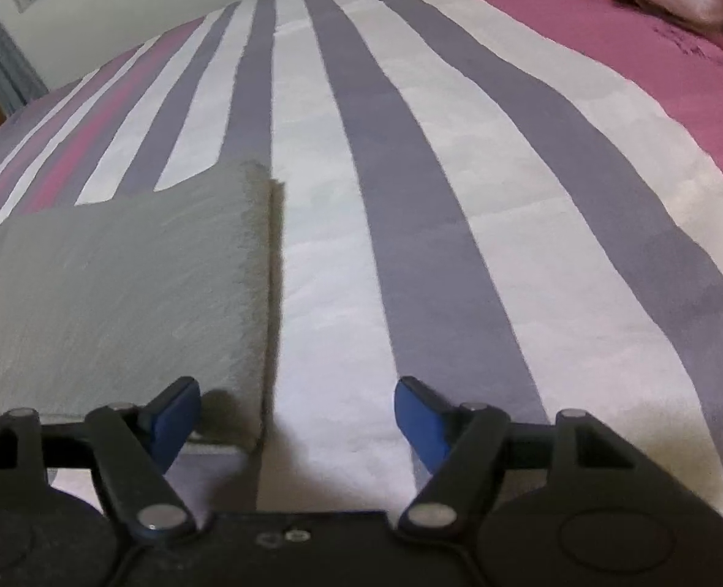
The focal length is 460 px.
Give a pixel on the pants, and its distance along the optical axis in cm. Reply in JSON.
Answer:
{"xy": [78, 292], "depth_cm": 23.7}

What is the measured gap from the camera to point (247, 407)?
0.168 m

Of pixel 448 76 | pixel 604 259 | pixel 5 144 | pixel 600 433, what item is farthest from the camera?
pixel 5 144

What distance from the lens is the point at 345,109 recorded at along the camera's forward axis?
33.0 centimetres

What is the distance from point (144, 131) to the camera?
44.3 cm

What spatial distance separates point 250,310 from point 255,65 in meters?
0.401

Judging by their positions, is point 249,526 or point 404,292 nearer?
point 249,526

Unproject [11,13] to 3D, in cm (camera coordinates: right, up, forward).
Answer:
(-148.1, 123.0, 126.4)

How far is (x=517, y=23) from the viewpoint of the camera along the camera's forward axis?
39.1cm

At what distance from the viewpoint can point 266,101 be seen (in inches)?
15.31

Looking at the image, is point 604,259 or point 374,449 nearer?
point 374,449

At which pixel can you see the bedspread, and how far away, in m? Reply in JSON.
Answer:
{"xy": [434, 207], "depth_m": 0.231}

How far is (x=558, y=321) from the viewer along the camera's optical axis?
6.59 inches

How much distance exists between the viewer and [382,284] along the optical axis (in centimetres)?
20.5

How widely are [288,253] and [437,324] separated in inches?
3.68

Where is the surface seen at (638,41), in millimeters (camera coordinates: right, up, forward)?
(267, 227, 320)

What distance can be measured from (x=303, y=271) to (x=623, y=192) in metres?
0.170

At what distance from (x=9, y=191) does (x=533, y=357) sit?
672 millimetres

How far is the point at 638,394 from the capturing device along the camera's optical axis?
138mm
